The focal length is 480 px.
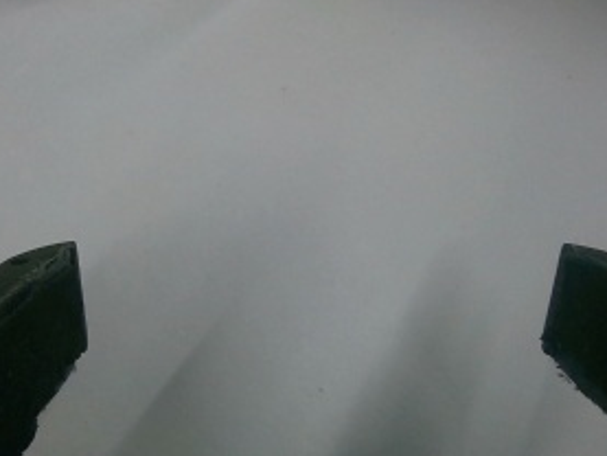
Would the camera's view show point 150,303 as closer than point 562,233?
Yes

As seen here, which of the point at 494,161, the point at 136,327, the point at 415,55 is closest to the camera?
the point at 136,327

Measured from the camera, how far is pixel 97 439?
0.365ft

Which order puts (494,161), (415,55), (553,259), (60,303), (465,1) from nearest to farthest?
(60,303) < (553,259) < (494,161) < (415,55) < (465,1)

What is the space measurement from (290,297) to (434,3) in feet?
0.540

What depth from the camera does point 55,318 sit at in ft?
0.257

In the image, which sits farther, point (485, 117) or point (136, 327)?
point (485, 117)

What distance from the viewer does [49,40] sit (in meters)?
0.187

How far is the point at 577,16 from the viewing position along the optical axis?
227mm

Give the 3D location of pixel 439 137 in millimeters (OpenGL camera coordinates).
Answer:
(49, 33, -177)

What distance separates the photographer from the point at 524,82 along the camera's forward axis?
0.198 meters

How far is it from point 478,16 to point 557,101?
5.8 centimetres

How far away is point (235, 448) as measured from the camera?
0.114 metres

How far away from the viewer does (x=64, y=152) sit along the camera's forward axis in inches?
6.19

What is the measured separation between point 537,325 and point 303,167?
0.282 feet

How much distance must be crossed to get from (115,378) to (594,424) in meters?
0.124

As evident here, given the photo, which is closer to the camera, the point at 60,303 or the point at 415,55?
the point at 60,303

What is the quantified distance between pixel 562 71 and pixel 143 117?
17.1 centimetres

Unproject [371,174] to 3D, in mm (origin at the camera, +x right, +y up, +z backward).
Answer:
(23, 18, -165)

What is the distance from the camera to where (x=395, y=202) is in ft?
0.522

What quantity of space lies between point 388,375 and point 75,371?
8.2 centimetres

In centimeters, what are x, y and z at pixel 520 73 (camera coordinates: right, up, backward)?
(8.9, 6.4, -20.1)

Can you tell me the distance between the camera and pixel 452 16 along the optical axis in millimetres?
219
